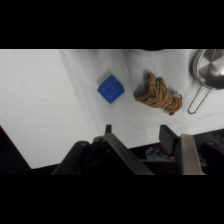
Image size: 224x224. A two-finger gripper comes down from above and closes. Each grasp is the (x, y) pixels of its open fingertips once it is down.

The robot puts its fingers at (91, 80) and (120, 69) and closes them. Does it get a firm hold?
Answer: No

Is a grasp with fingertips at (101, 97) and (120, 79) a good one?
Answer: Yes

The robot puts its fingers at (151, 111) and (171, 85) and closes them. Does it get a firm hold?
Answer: Yes

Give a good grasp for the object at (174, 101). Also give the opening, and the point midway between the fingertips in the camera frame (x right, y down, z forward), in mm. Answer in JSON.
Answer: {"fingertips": [[154, 111], [170, 85]], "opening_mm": 83, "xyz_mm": [141, -41, 341]}

